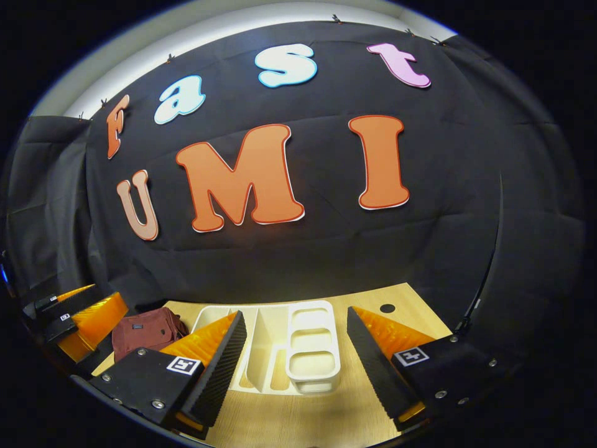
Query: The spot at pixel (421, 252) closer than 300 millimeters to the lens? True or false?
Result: false
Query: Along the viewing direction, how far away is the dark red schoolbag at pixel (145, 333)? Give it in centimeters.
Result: I'd estimate 40.4 centimeters.
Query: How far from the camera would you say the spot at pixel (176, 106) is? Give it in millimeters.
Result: Its depth is about 448 millimeters.
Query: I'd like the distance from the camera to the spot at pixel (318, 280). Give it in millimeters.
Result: It's 638 millimeters away.
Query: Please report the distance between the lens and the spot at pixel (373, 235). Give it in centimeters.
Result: Roughly 56.6 centimeters from the viewpoint.
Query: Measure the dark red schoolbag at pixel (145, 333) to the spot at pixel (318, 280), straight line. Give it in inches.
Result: Just about 24.8 inches.
